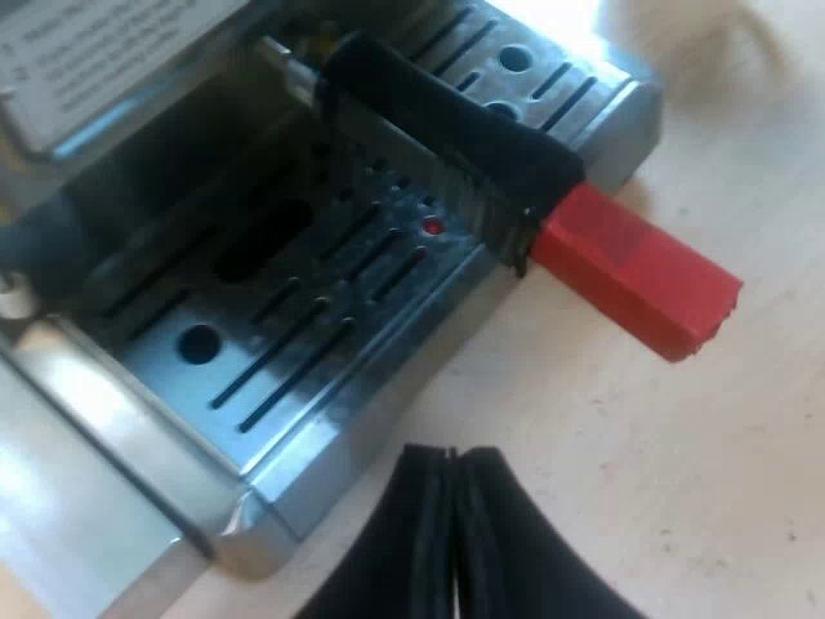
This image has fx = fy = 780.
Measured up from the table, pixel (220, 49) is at 23 cm.
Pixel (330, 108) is 19 cm above the table.
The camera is 35 cm above the table.
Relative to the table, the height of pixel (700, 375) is 0 cm.
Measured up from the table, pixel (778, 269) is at 0 cm.
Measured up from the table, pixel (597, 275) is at 19 cm.
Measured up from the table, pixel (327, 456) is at 5 cm.
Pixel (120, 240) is 6 cm above the table.
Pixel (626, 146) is 4 cm above the table.
